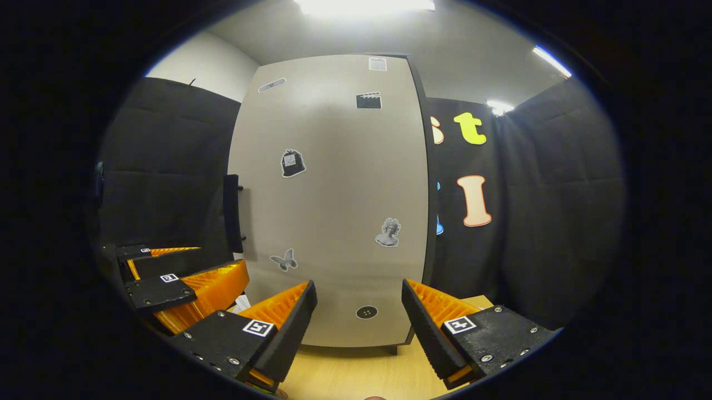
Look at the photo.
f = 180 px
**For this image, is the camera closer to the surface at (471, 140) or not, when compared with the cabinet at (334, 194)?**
No

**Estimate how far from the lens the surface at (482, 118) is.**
Close to 84.2 centimetres.

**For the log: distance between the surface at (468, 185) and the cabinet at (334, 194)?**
~86.8 centimetres

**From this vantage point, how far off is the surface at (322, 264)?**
20.7 centimetres or so.

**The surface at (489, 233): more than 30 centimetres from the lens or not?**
Yes

